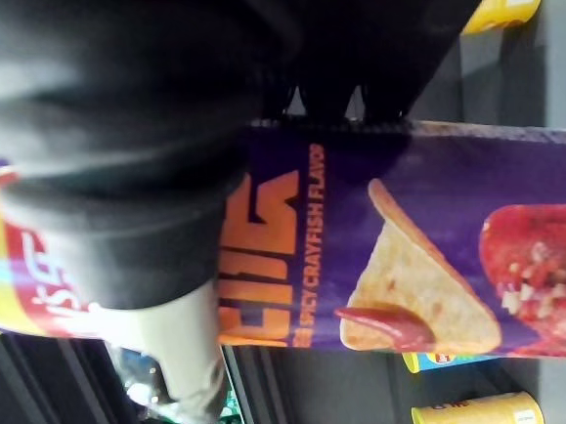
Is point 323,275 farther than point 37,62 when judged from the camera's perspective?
Yes

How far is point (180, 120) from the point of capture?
0.045 m

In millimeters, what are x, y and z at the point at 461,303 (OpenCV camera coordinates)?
(47, 24, 79)

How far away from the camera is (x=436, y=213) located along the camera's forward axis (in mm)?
78

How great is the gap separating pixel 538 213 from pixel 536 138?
22 millimetres

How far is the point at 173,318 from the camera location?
0.061 meters

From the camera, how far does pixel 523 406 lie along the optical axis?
497 millimetres

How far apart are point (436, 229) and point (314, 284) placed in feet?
0.112

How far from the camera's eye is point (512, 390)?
552 millimetres

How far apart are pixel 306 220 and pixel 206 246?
0.088ft

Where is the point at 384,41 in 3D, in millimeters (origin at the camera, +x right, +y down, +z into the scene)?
(22, -38, 69)

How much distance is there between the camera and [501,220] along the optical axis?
0.078 metres

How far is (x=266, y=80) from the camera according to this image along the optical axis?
75 millimetres

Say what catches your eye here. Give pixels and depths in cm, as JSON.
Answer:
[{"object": "purple can", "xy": [405, 239], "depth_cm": 7.7}, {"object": "dark cover", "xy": [140, 131], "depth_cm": 4.2}]

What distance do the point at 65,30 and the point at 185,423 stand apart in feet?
0.285

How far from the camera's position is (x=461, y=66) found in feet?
1.594
